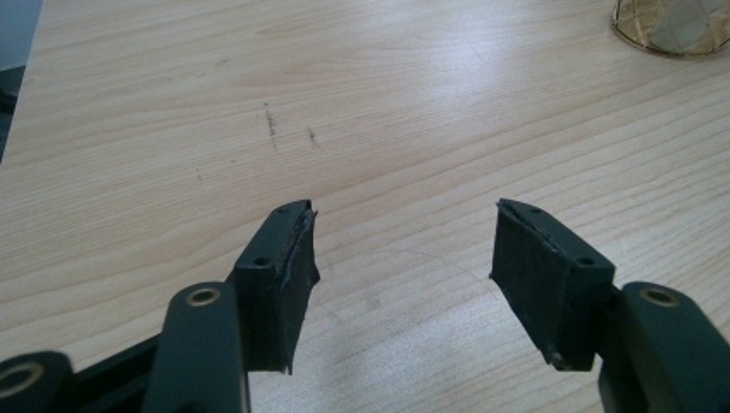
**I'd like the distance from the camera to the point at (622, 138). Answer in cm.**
19.6

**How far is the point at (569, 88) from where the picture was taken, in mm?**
220

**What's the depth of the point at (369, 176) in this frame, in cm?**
19.1

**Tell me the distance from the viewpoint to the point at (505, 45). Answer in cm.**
24.7

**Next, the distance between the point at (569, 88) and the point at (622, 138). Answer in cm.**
4.4

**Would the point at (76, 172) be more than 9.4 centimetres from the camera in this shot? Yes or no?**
Yes.

